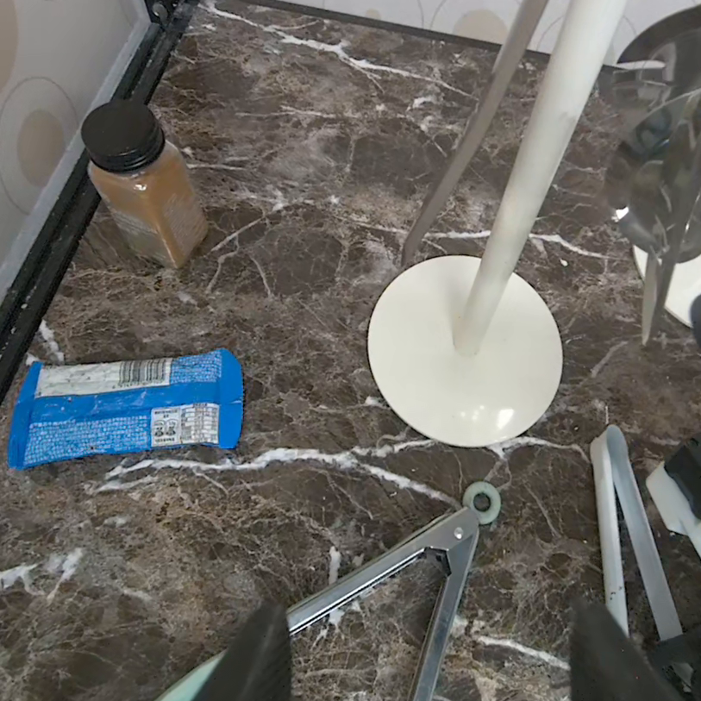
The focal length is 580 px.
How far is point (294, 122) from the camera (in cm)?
49.4
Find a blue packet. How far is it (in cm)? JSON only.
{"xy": [167, 402], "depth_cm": 35.9}
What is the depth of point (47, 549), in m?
0.327
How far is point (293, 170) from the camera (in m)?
0.471
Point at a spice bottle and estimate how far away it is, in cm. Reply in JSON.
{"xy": [138, 172], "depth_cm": 34.0}
